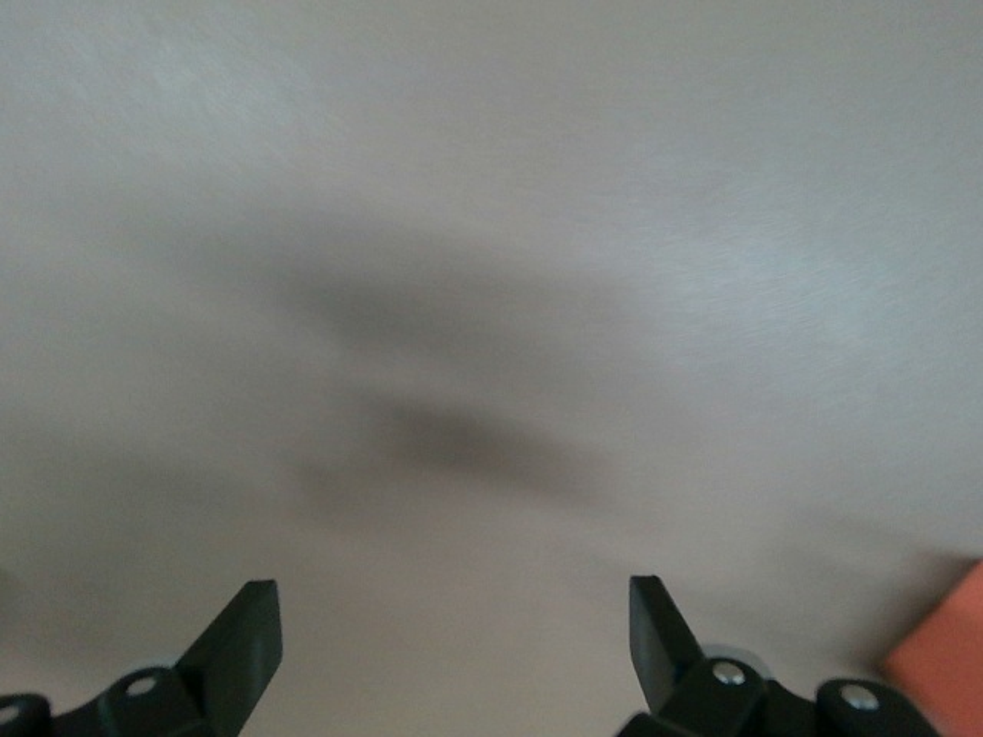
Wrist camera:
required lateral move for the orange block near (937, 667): Right
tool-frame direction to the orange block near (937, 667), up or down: Down
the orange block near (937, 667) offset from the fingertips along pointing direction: 6.2 cm
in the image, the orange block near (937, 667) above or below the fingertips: Below
